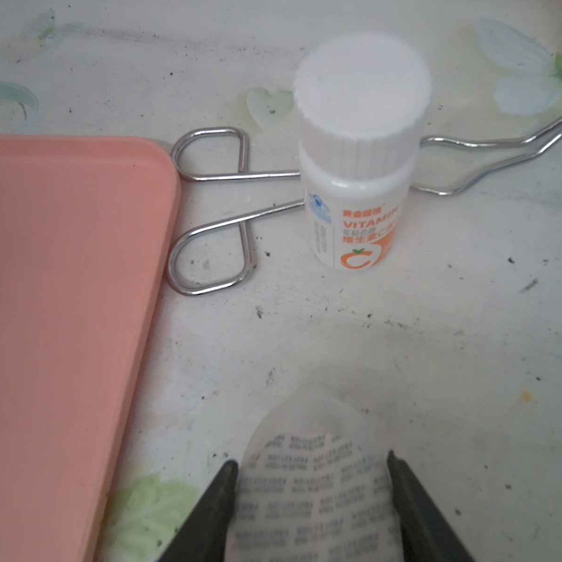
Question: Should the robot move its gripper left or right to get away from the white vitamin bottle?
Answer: left

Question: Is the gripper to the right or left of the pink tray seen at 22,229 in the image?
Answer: right

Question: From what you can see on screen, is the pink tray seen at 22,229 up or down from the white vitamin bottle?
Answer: down

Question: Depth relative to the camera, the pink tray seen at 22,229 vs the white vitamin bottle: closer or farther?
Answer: farther

